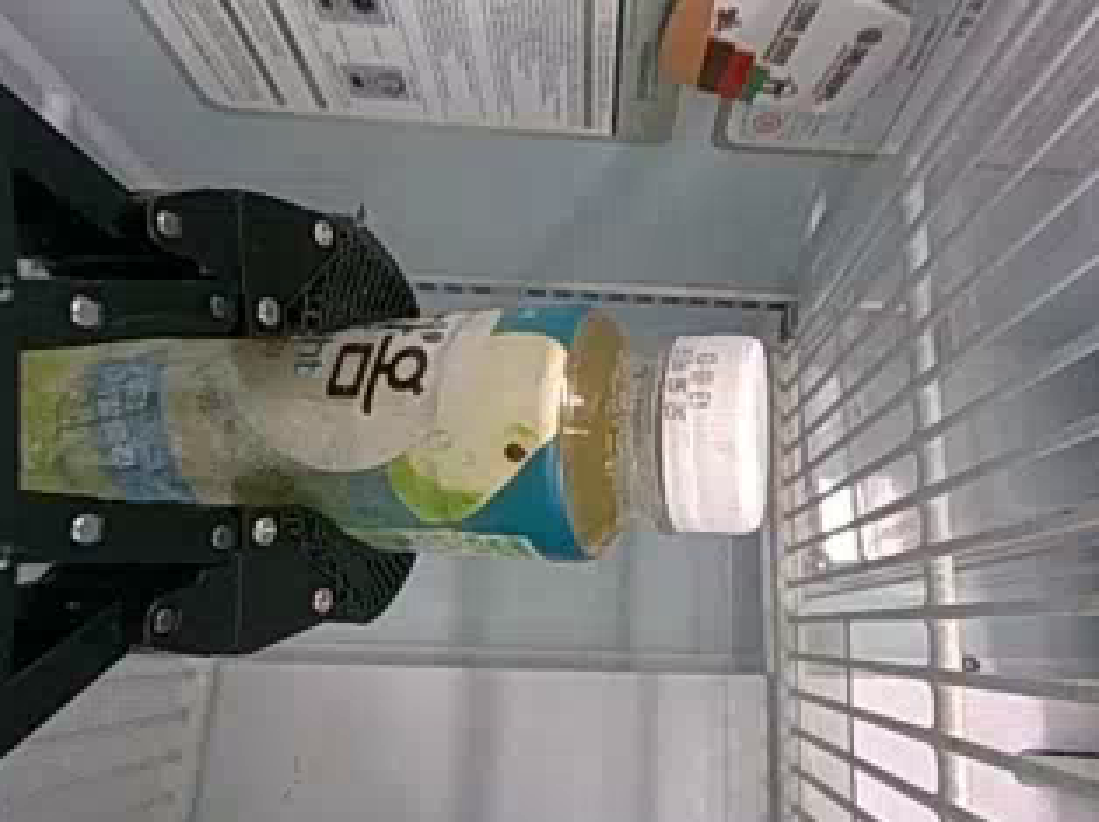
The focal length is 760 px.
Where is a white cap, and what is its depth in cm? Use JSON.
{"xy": [712, 390], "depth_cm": 13.6}
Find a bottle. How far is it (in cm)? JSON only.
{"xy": [477, 431], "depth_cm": 13.4}
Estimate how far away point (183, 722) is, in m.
0.34
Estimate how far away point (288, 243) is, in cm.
14.1
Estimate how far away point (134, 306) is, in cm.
10.9
